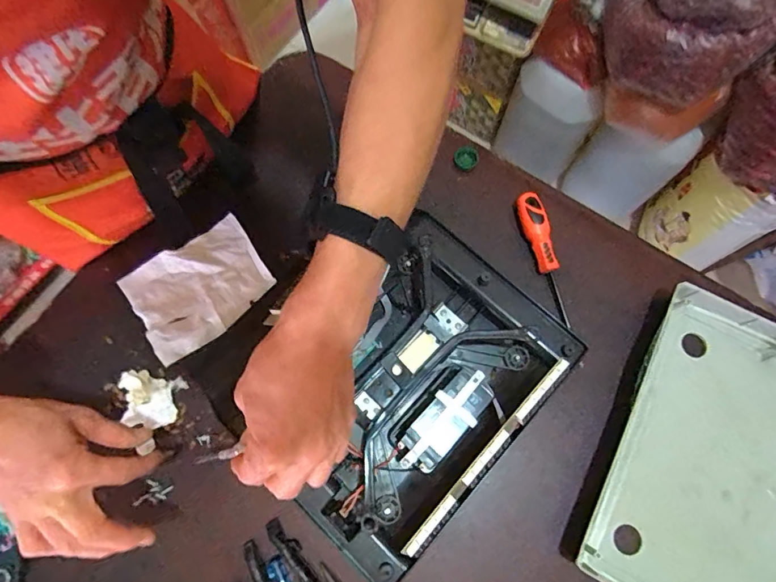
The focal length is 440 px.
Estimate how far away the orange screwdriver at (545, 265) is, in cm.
56.1
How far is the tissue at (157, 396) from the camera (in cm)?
51.9
